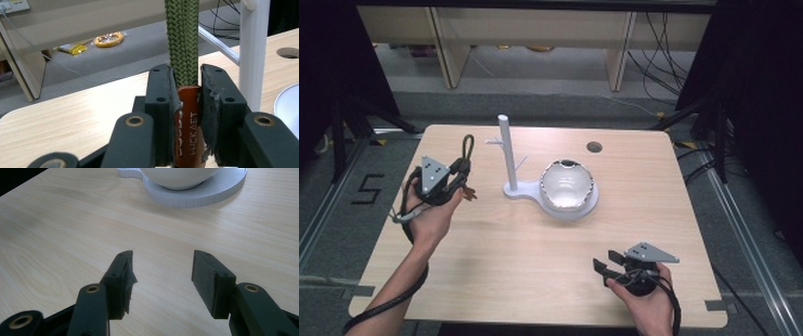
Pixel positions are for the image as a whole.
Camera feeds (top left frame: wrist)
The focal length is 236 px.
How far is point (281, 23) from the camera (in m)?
1.458
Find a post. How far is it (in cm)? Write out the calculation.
Location: (257, 18)
Endpoints: (241, 22), (268, 24)
Span in the image = sqrt((268 - 241)^2 + (24 - 22)^2) = 27 px
Actual span: about 1.9 cm
Distance from the camera = focal length * actual span / span in the image = 236 * 1.9 / 27 = 16.6 cm
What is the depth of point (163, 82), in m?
0.089
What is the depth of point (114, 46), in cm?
215.9
